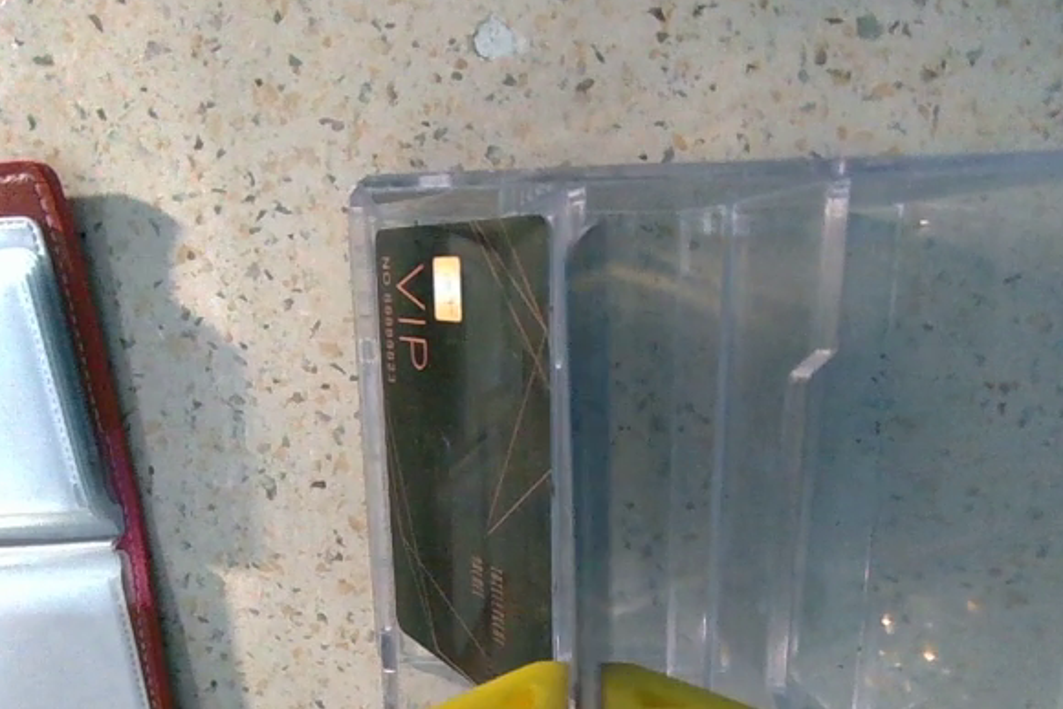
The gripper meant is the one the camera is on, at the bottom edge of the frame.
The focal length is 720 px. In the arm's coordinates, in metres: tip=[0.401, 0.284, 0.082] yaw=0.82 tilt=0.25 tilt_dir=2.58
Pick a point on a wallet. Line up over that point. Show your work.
Wallet: pixel (59, 534)
Where the gripper would land: (597, 529)
Offset right in the picture ≈ -0.122 m
Offset up in the picture ≈ -0.001 m
Picture right, in the arm's axes = (cos(yaw), sin(yaw)) = (cos(0.82), sin(0.82)) = (0.682, 0.731)
Picture up, in the arm's axes = (-sin(yaw), cos(yaw)) = (-0.731, 0.682)
Move = offset right × picture right + offset up × picture up = -0.122 × (0.682, 0.731) + (-0.001) × (-0.731, 0.682) = (-0.082, -0.090) m
Goal = tip + move = (0.401, 0.284) + (-0.082, -0.090) = (0.319, 0.194) m
Length of the move = √((-0.082)² + (-0.090)²) = 0.122 m
Lined up to begin with (within 0.02 m)? 0.122 ≥ 0.02, so no
